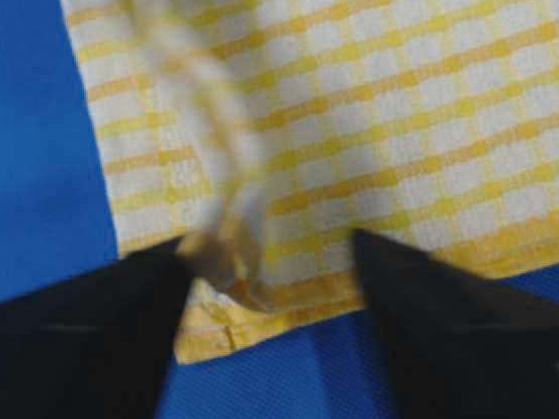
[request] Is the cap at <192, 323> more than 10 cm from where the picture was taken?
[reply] Not in view.
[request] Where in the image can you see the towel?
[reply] <414, 102>
